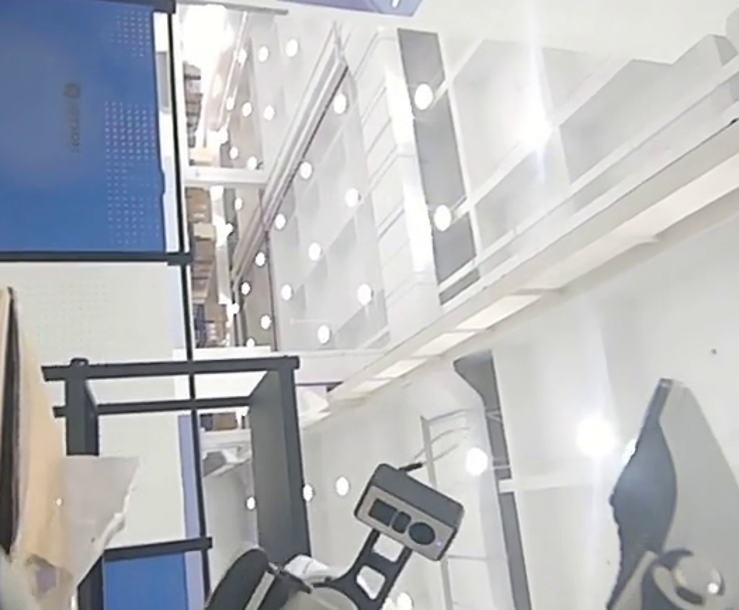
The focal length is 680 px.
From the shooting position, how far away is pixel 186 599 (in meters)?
2.895

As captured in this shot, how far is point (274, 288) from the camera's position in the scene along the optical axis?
19.988ft

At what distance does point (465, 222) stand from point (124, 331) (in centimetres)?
323.4

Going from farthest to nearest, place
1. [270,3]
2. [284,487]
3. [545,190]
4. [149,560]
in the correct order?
[545,190]
[270,3]
[149,560]
[284,487]

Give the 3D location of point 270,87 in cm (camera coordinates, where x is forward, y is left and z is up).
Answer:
(563.0, 81.7, 177.8)

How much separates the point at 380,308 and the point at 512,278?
4.492 feet

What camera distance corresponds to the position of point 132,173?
336.0 cm

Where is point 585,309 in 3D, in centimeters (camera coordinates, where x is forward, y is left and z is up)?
(533.1, -167.2, -4.3)

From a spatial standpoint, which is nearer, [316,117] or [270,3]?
[270,3]

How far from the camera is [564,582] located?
501.1 centimetres

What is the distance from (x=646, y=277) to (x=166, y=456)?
3.688 metres

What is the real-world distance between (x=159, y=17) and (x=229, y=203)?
88.48 inches

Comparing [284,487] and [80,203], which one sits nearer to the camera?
[284,487]

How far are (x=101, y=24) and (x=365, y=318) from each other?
3339mm

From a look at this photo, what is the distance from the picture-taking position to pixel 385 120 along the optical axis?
557.6cm

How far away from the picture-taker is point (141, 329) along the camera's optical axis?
3161mm

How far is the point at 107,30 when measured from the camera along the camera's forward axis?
3520 millimetres

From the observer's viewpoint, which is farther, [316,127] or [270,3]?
[316,127]

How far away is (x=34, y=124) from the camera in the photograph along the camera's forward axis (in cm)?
326.8

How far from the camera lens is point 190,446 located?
10.272 feet

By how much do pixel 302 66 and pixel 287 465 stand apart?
4.938 meters

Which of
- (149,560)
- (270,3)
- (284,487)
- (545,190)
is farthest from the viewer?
(545,190)

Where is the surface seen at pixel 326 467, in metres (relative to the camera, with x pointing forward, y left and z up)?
(6.664, 0.430, -1.630)
